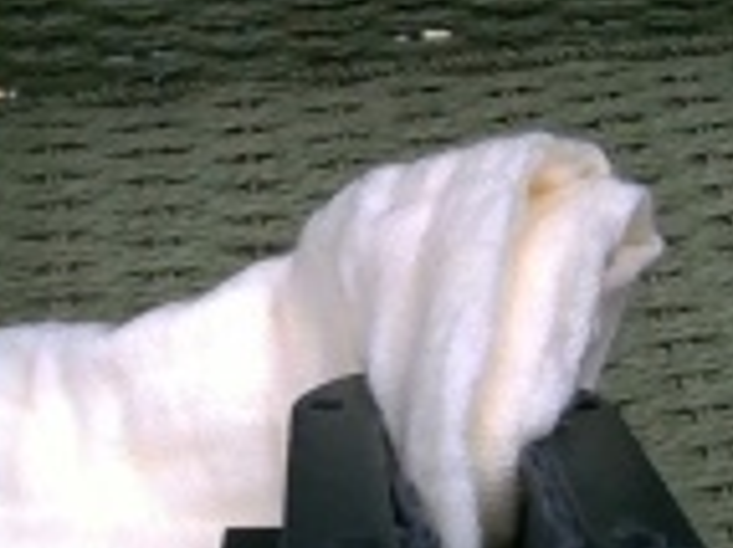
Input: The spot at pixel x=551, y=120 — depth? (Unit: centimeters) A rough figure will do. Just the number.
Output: 32
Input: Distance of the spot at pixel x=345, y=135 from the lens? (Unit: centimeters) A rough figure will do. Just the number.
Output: 32
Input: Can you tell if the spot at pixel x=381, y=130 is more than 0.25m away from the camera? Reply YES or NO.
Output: YES
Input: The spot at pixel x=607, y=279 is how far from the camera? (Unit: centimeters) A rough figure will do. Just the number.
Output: 10
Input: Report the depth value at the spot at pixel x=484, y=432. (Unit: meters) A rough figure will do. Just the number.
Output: 0.09
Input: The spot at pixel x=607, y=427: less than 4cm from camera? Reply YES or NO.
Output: NO
